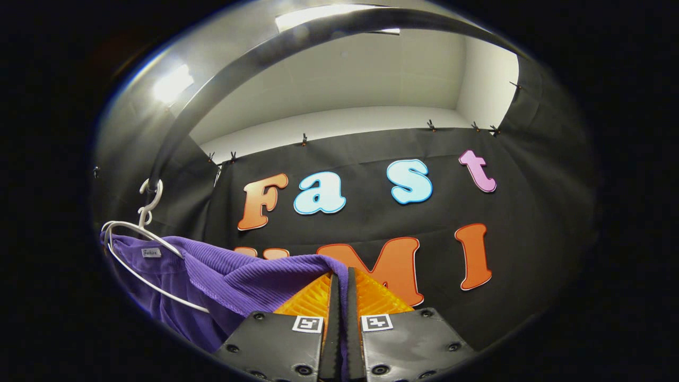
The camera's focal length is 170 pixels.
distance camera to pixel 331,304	8 cm
